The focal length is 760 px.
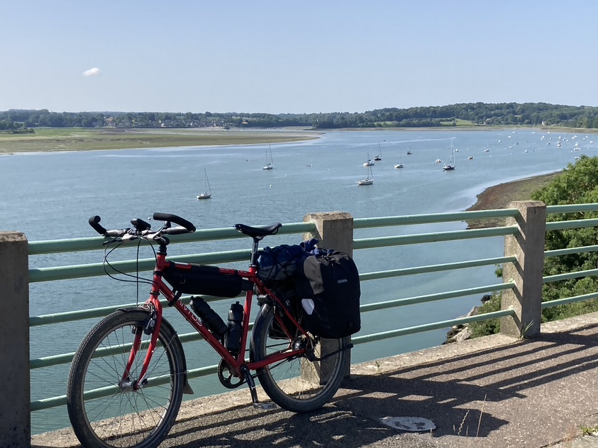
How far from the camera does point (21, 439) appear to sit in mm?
4347

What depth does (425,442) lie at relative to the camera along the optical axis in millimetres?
4681

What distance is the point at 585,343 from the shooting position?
717cm

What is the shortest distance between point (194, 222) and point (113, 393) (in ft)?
126

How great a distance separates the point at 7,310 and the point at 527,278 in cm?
479

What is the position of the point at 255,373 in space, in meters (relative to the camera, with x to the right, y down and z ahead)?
(-0.30, 1.03, 5.26)

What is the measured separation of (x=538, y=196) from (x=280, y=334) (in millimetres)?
24412

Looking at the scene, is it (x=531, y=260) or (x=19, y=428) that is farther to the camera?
(x=531, y=260)

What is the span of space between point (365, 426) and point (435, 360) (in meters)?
1.79

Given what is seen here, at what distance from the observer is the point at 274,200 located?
59103mm

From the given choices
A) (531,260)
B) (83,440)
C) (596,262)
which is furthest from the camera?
(596,262)

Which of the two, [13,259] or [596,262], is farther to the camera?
[596,262]

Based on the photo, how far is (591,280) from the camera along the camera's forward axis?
57.6 feet

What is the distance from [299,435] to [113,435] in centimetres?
113

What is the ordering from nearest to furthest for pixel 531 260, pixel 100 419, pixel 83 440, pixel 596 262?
1. pixel 83 440
2. pixel 100 419
3. pixel 531 260
4. pixel 596 262

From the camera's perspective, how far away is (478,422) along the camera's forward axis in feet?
16.7

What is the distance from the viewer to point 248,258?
5.44 meters

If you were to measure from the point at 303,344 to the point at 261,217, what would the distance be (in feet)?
136

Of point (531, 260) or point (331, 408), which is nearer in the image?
point (331, 408)

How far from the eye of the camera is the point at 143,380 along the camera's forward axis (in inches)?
170

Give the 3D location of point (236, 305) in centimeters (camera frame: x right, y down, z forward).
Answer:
(-40, 51, 482)

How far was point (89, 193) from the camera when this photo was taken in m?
71.1

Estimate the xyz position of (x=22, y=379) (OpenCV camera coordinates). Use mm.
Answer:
(-1579, 892, 4333)
